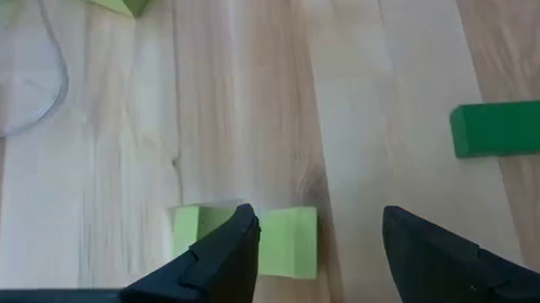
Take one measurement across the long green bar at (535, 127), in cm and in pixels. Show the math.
Physical span: about 2.6 cm
Opposite edges: (533, 100), (537, 152)
Span in the image = sqrt((537 - 533)^2 + (152 - 100)^2) = 52 px
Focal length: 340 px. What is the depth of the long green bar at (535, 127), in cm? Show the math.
Distance = focal length * physical span / span in the image = 340 * 2.6 / 52 = 17.0 cm
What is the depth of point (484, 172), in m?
0.168
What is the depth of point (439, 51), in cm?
18.4
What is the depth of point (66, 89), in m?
0.192
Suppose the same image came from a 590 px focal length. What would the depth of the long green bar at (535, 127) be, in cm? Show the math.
Distance = focal length * physical span / span in the image = 590 * 2.6 / 52 = 29.5 cm
